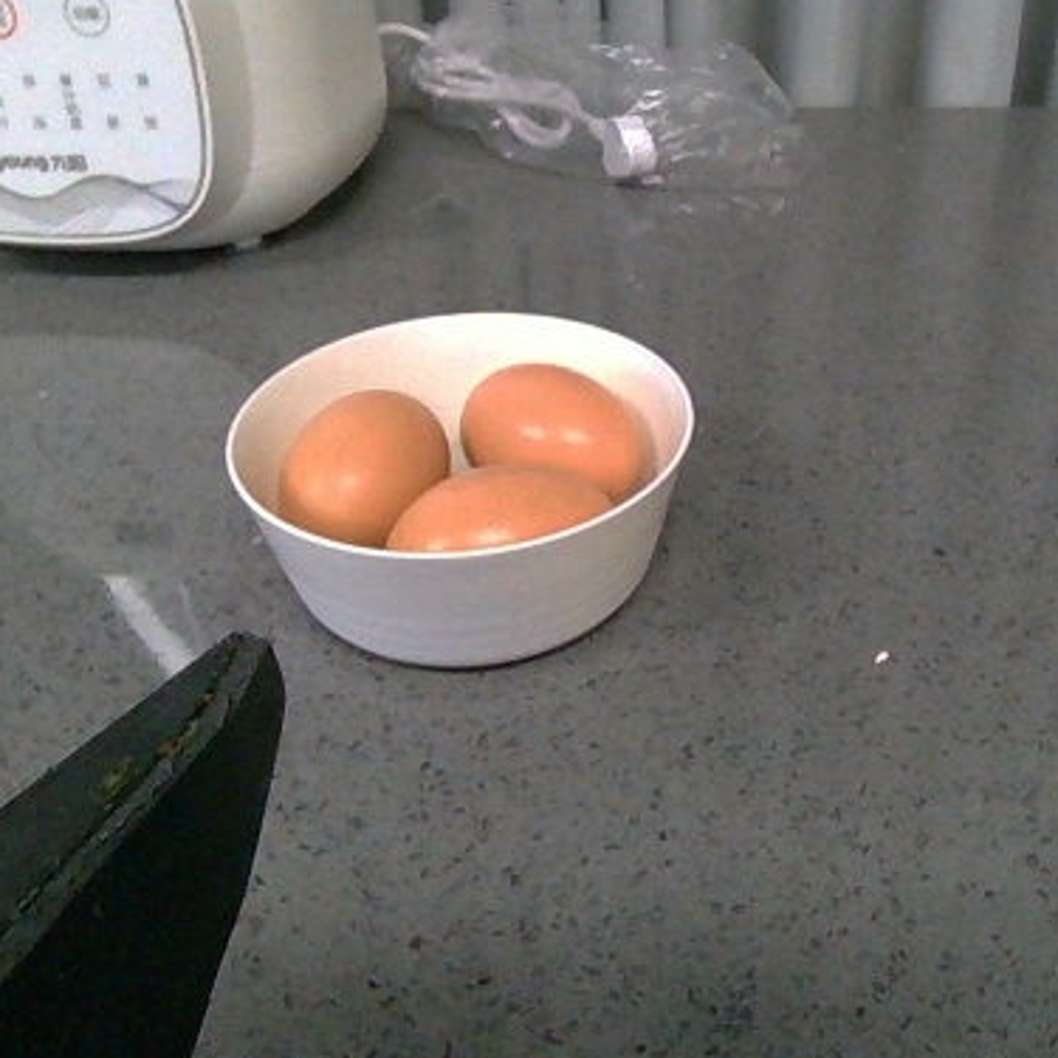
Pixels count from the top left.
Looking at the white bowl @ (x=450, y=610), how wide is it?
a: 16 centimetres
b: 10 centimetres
b
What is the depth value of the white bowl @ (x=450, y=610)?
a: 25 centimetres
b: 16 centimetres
a
